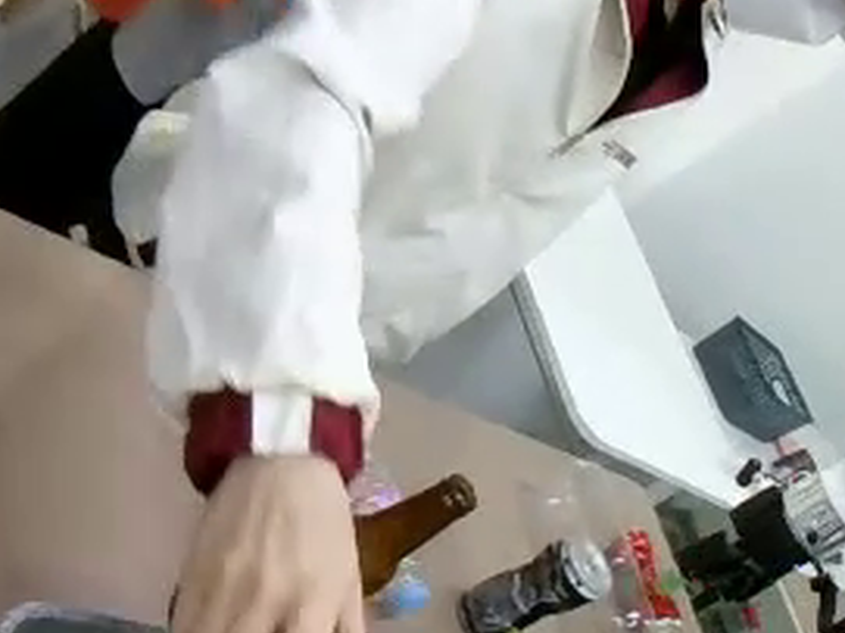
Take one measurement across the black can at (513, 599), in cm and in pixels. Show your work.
Actual size ≈ 13.9 cm
Edge pixels: (462, 623), (603, 558)
Size in pixels = √((603 - 462)² + (623 - 558)²) = 155 px
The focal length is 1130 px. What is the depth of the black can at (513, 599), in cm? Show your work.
Depth = focal length × actual size / size in pixels = 1130 × 13.9 / 155 = 101.3 cm
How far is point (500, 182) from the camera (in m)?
1.000
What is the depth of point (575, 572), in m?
0.929
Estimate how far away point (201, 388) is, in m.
0.533
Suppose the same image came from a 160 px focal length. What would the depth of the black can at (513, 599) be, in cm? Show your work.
Depth = focal length × actual size / size in pixels = 160 × 13.9 / 155 = 14.3 cm
